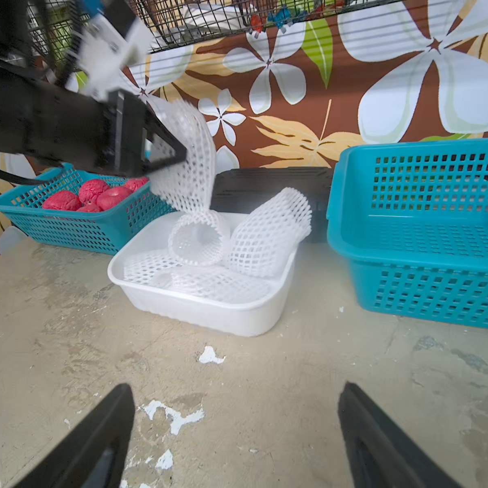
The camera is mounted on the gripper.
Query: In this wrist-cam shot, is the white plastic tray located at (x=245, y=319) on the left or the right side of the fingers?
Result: right
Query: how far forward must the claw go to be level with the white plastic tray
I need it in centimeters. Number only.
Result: 16.4
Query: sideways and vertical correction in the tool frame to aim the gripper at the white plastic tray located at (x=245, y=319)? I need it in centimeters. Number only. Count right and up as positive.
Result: [1.0, -10.9]
